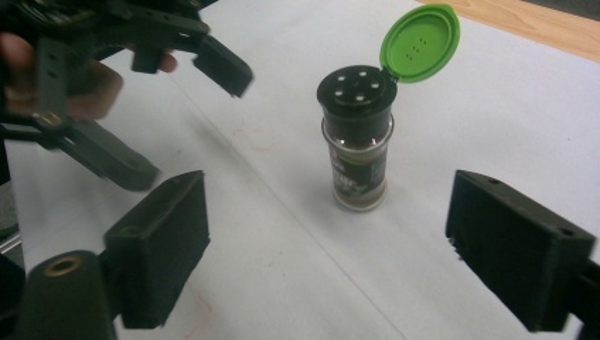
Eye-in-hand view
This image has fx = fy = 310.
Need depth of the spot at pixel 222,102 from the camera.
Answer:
13.2 inches
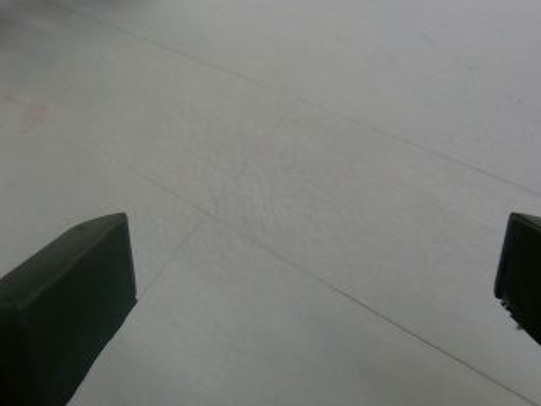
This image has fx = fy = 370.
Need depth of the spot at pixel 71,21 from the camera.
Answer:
11.9 inches
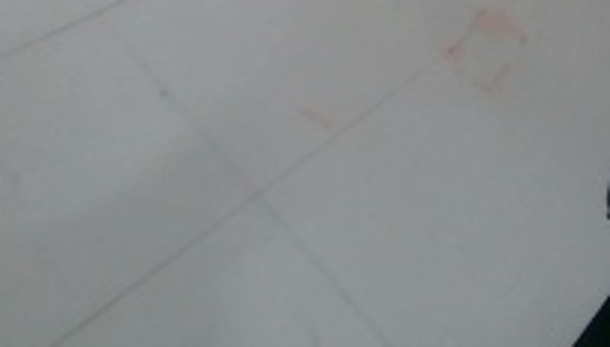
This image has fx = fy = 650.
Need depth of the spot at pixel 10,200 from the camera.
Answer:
7.4 inches
